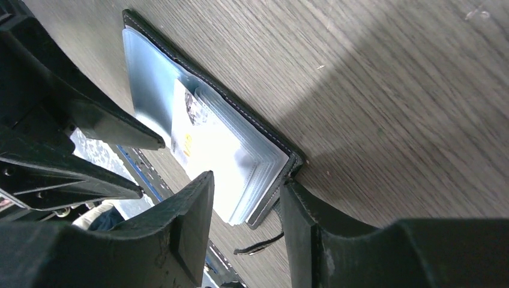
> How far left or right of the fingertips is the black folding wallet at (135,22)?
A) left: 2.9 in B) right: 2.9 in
A) left: 2.9 in
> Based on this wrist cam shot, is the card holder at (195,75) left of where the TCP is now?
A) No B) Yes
B) Yes
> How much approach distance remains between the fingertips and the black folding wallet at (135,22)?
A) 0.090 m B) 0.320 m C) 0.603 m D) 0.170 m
A) 0.090 m
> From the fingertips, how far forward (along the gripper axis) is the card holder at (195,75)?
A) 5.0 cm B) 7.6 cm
A) 5.0 cm
